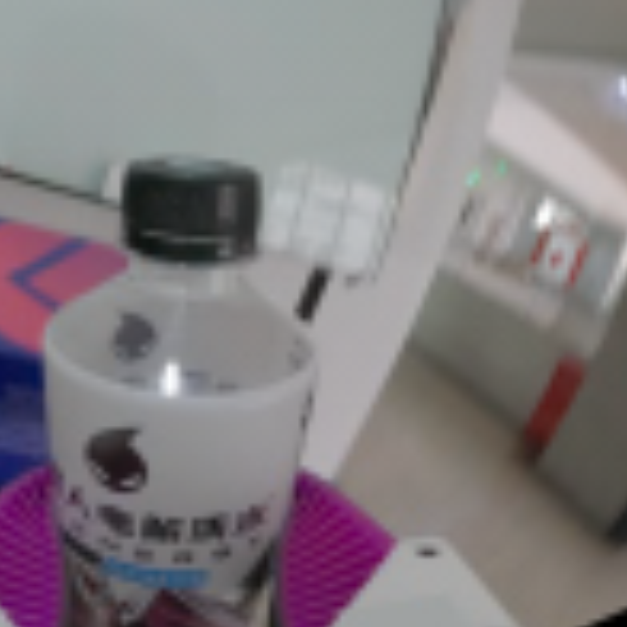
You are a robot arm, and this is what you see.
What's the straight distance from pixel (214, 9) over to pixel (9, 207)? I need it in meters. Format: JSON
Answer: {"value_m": 0.632}
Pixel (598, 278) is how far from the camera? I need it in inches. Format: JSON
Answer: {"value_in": 152.5}
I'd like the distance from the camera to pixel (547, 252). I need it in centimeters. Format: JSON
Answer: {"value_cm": 420.2}
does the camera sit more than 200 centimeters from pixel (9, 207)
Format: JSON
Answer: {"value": false}
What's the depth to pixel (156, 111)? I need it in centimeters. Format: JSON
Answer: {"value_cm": 76.4}
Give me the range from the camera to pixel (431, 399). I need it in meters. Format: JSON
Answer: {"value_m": 3.743}
